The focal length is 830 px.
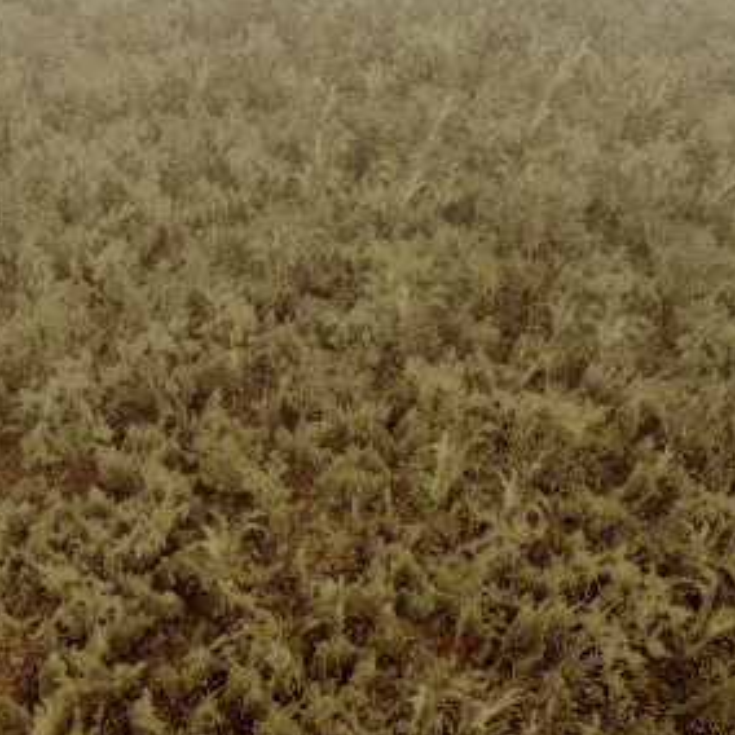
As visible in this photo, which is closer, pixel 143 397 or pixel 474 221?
pixel 143 397

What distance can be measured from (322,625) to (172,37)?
6.25 metres

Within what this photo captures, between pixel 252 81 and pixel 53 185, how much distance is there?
2.30 meters

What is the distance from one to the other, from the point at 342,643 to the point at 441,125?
15.7 feet

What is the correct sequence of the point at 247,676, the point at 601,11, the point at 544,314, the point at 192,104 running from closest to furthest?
the point at 247,676
the point at 544,314
the point at 192,104
the point at 601,11

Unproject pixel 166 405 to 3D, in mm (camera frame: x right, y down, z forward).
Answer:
(-1248, 214, 5048)

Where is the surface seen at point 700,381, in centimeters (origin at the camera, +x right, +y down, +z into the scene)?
(206, 6, 535)

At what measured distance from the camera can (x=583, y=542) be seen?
488cm

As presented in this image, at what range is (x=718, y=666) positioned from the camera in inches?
165

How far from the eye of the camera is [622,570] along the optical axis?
4.35 m

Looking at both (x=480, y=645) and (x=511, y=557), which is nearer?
(x=480, y=645)

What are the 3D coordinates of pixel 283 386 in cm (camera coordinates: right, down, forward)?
(-54, 10, 516)

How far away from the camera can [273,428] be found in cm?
531

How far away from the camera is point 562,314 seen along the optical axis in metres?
5.70

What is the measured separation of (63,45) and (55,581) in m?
5.55

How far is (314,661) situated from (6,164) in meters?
4.86

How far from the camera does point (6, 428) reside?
4.94 meters

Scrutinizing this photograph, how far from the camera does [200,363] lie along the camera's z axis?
5244 millimetres

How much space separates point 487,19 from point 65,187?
4.72m

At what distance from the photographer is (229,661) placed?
412 cm

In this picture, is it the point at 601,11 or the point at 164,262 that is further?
the point at 601,11

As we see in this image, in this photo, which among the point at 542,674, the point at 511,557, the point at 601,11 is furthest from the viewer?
the point at 601,11

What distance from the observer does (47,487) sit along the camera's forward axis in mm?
4771
